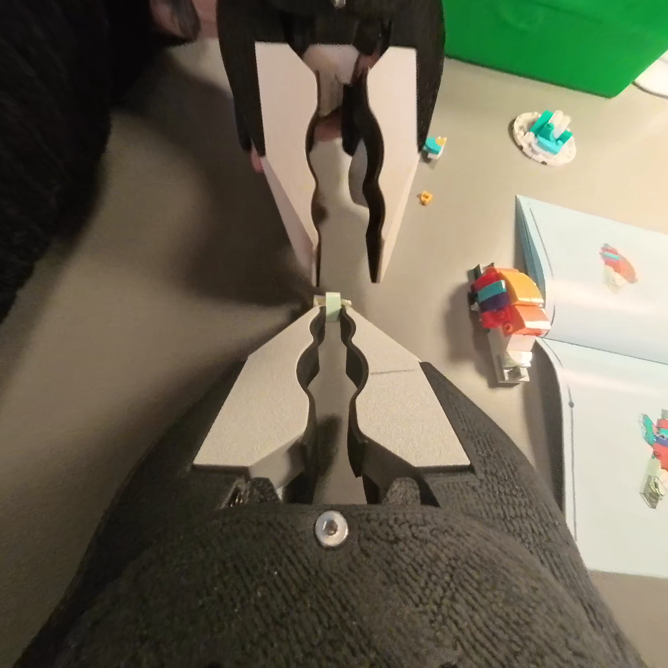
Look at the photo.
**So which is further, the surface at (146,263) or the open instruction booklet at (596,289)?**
the open instruction booklet at (596,289)

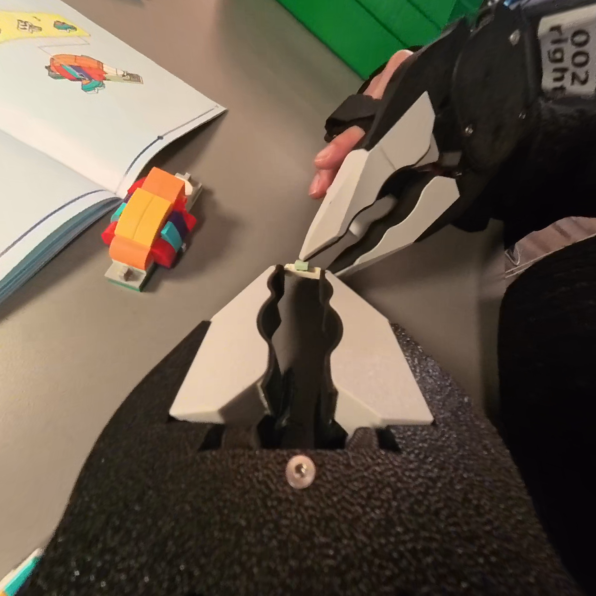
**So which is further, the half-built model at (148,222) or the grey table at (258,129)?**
the grey table

